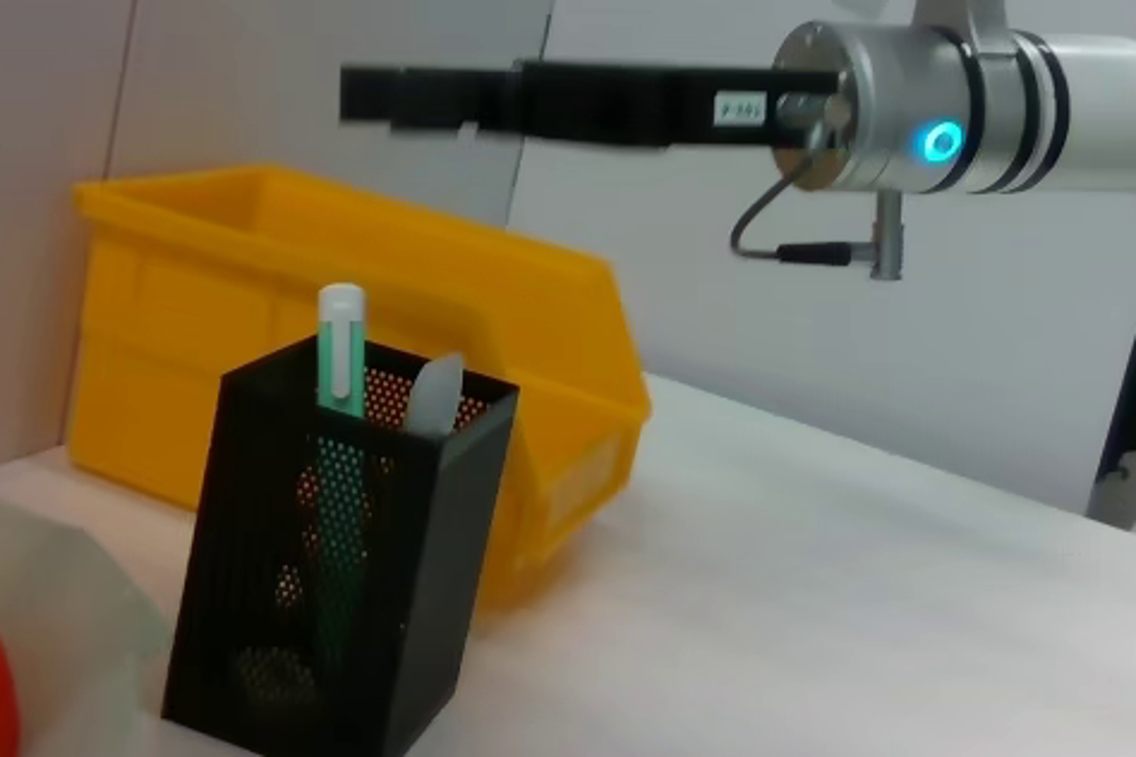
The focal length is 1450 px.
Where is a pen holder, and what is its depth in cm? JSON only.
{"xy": [339, 533], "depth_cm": 42.5}
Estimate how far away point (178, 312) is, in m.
0.579
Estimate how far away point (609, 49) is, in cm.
96.8
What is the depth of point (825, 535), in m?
0.723
